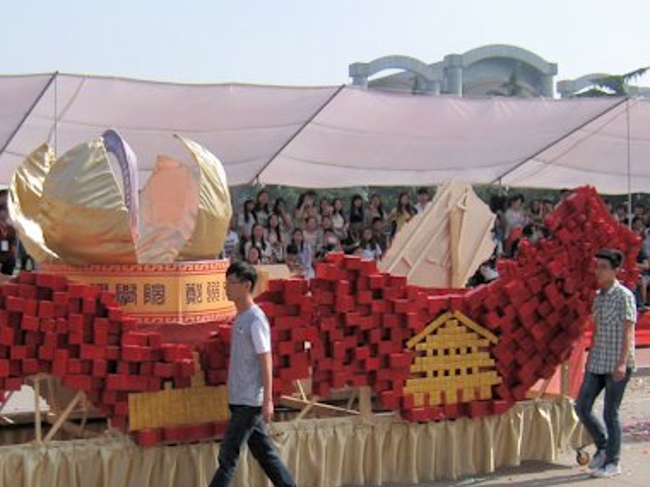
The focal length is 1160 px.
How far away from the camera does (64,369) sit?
7.20 m

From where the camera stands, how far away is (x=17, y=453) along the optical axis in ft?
23.3

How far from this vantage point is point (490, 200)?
2579 cm

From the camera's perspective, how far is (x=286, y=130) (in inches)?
683

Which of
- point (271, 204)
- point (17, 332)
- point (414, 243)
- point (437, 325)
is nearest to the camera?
point (17, 332)

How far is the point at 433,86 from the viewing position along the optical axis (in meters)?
33.4

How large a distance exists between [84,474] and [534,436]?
3593mm

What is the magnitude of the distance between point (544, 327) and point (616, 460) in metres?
1.12

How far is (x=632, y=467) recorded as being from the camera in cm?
908

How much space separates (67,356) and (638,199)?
89.6 ft

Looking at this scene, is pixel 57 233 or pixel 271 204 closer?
pixel 57 233

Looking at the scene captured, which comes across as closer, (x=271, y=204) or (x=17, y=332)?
(x=17, y=332)

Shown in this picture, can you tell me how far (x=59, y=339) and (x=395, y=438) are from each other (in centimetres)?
261

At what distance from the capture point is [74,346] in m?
7.26

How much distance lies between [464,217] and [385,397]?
92.0 inches

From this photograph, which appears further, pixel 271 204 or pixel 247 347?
pixel 271 204

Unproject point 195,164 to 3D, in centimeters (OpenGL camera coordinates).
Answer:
(-97, 58, -873)

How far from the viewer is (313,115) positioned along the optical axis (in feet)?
55.4

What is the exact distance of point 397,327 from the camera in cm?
825

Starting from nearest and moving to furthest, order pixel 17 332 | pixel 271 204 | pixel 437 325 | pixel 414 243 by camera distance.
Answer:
pixel 17 332 → pixel 437 325 → pixel 414 243 → pixel 271 204

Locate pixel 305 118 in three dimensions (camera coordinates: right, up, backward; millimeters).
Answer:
(-295, 1783, -16980)

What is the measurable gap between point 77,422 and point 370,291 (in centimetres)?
239

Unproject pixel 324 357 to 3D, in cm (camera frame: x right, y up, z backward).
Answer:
(-1, -79, -797)
